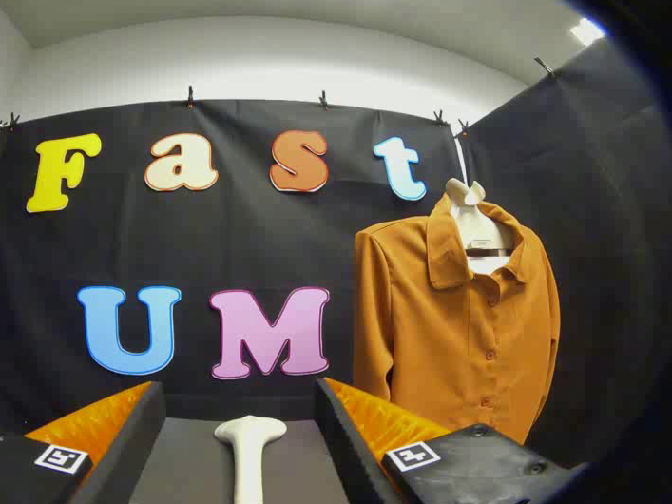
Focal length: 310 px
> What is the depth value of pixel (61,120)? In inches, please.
29.0 inches
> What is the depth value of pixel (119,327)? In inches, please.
28.8 inches
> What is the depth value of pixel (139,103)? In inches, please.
33.9 inches
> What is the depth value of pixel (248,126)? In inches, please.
38.5 inches
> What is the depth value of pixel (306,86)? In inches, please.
44.6 inches
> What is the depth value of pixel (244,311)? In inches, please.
34.3 inches
